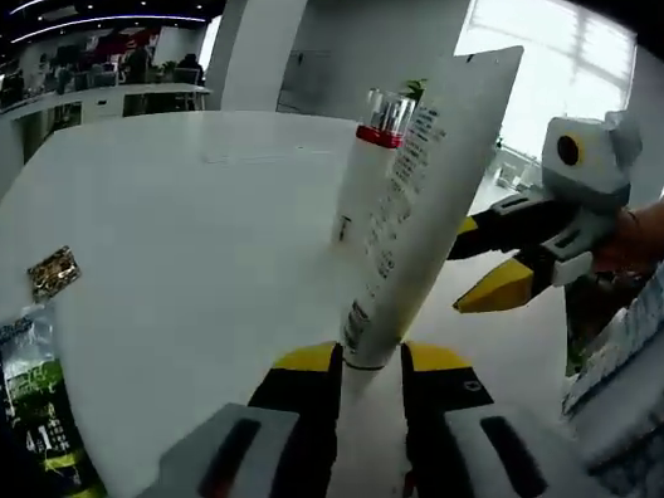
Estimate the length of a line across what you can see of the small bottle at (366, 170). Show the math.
Physical size ≈ 14.8 cm
Edge pixels: (342, 242), (393, 93)
Size in pixels = √((393 − 342)² + (242 − 93)²) = 157 px
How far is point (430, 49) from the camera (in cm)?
215.5
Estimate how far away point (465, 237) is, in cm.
18.3
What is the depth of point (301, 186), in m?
0.40
